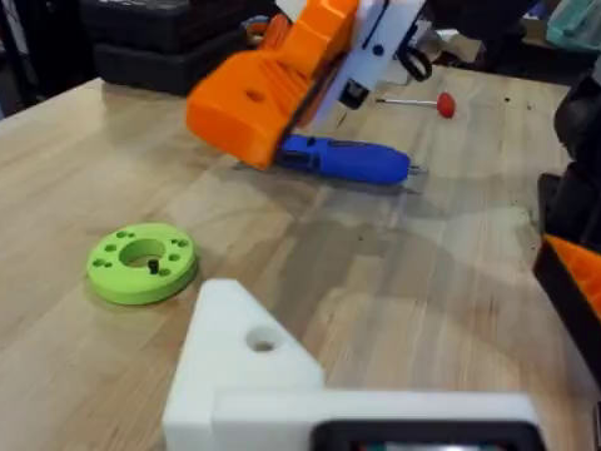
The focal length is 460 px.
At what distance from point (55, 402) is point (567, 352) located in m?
0.372

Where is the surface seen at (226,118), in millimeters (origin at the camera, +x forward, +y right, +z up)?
(180, -29, 42)

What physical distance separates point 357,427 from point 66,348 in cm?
30.7

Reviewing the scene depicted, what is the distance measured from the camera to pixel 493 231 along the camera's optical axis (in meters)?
0.470

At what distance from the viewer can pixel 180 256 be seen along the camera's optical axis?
394 mm

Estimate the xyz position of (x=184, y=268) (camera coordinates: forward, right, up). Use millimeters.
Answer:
(386, -96, -36)

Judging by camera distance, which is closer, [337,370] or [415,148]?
[337,370]

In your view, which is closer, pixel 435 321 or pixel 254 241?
pixel 435 321

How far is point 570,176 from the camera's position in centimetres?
43.2

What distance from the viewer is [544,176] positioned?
0.538m

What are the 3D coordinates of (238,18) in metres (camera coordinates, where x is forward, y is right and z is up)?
(0.828, -0.110, 0.371)

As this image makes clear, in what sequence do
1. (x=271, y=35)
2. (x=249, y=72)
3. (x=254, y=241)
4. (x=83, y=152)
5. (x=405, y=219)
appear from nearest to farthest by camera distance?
(x=249, y=72), (x=254, y=241), (x=405, y=219), (x=83, y=152), (x=271, y=35)

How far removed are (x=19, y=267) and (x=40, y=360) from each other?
0.114 m

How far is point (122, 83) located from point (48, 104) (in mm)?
116

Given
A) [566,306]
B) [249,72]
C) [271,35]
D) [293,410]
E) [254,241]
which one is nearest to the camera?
[293,410]

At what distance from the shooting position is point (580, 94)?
40.4cm

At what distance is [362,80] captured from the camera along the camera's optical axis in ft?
1.007

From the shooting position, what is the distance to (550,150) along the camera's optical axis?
62.1 centimetres

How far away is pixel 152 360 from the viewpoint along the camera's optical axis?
13.16 inches

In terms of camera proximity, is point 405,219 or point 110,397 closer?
point 110,397

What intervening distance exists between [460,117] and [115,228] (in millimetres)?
528

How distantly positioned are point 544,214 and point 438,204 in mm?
112

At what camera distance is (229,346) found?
0.129m
